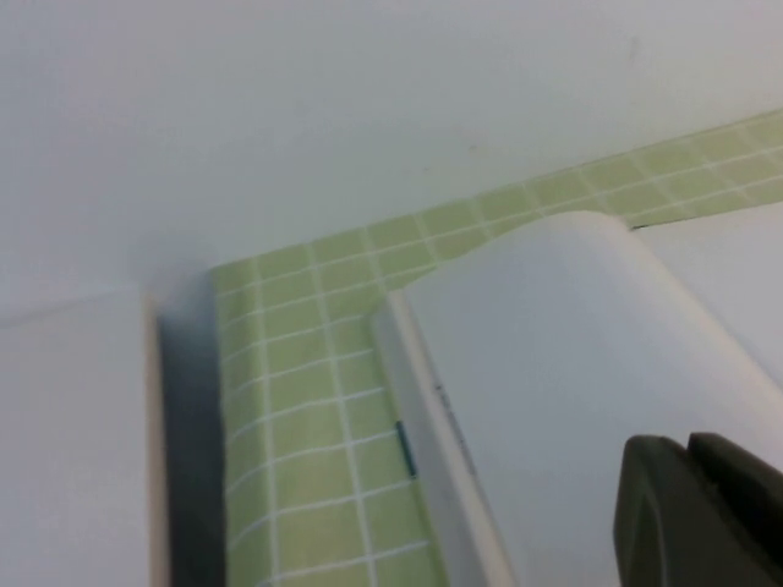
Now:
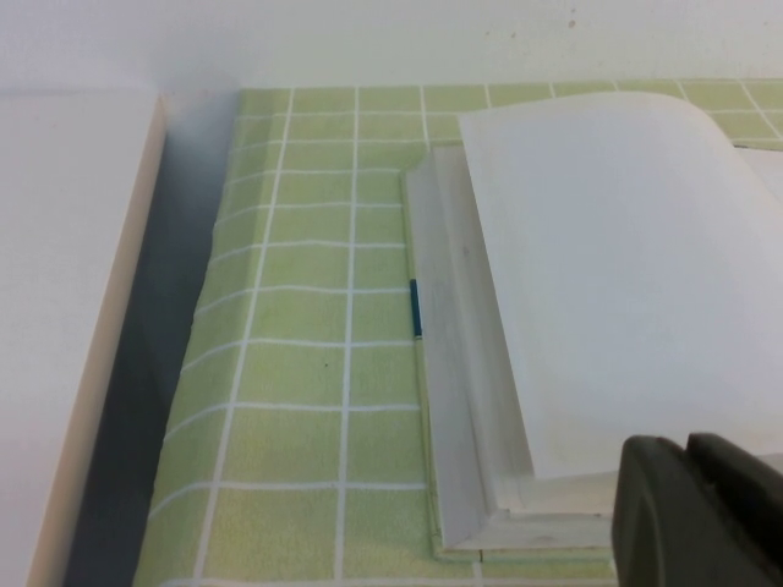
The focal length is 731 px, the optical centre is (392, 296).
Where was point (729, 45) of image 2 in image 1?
[613, 129]
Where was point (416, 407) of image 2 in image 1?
[426, 542]
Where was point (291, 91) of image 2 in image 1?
[254, 259]
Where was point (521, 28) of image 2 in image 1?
[435, 162]
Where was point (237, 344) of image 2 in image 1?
[267, 518]
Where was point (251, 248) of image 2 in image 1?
[257, 423]
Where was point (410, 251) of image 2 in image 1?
[389, 392]
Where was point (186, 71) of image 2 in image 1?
[161, 266]
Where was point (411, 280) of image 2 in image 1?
[396, 422]
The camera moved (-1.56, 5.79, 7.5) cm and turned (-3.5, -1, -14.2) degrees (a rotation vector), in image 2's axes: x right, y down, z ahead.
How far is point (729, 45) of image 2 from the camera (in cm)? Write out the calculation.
In image 1: (613, 129)
Lens distortion: small
Corrected for the turn = (613, 129) rotated by (3.5, 1, 14.2) degrees = (671, 143)
Parallax in y = 143 - 45 = 98 px
Pixels from centre = 143 - 296 = -153 px
Depth = (focal length · move down - pixels from centre · move ahead) / parallax = (731 · 5.79 - (-153) · 7.5) / 98 = (4232.49 - (-1147.5)) / 98 = 5379.99 / 98 = 54.9 cm
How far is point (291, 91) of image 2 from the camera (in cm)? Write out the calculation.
In image 1: (254, 259)
Lens distortion: small
Corrected for the turn = (254, 259) rotated by (3.5, 1, 14.2) degrees = (285, 183)
Parallax in y = 183 - 91 = 92 px
Pixels from centre = 183 - 296 = -113 px
Depth = (focal length · move down - pixels from centre · move ahead) / parallax = (731 · 5.79 - (-113) · 7.5) / 92 = (4232.49 - (-847.5)) / 92 = 5079.99 / 92 = 55.2 cm
